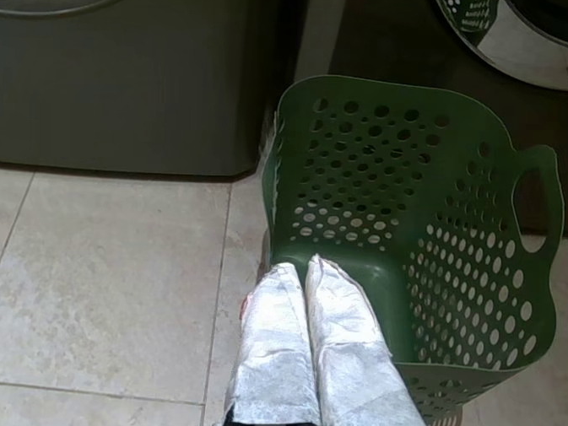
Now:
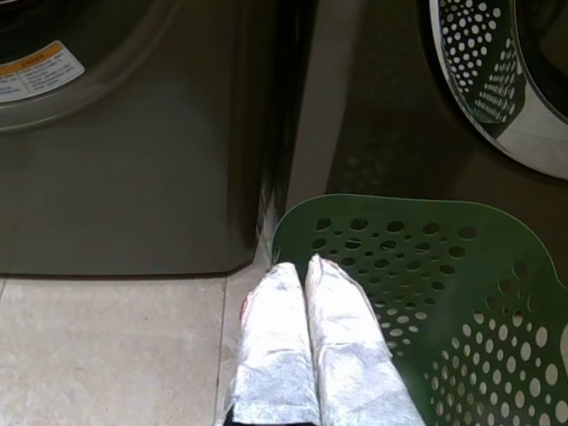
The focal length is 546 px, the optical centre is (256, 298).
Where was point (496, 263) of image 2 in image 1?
[465, 147]
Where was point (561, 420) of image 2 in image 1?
[509, 260]
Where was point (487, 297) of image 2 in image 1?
[457, 184]
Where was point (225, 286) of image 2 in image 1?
[230, 190]
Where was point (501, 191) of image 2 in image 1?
[472, 92]
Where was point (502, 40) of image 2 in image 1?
out of view
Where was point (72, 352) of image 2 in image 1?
[92, 233]
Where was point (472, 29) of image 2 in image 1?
out of view
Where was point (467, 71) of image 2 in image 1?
out of view
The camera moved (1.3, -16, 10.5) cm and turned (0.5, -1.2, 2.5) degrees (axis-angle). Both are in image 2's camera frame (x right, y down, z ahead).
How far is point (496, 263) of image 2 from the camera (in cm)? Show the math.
Match in image 1: (465, 147)
Lens distortion: small
Corrected for the turn = (465, 147) rotated by (-0.5, 1.2, -2.5) degrees = (471, 142)
Shift in y = 142 - 263 = -121 px
Pixels from centre = 142 - 298 = -156 px
Depth = (focal length * move down - pixels from centre * move ahead) / shift = (546 * (-16) - (-156) * 10.5) / (-121) = (-8736 - (-1638)) / (-121) = -7098 / (-121) = 58.7 cm
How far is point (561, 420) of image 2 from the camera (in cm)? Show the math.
Match in image 1: (509, 260)
Lens distortion: small
Corrected for the turn = (509, 260) rotated by (-0.5, 1.2, -2.5) degrees = (521, 253)
Shift in y = 253 - 420 = -167 px
Pixels from centre = 253 - 298 = -45 px
Depth = (focal length * move down - pixels from centre * move ahead) / shift = (546 * (-16) - (-45) * 10.5) / (-167) = (-8736 - (-472.5)) / (-167) = -8263.5 / (-167) = 49.5 cm
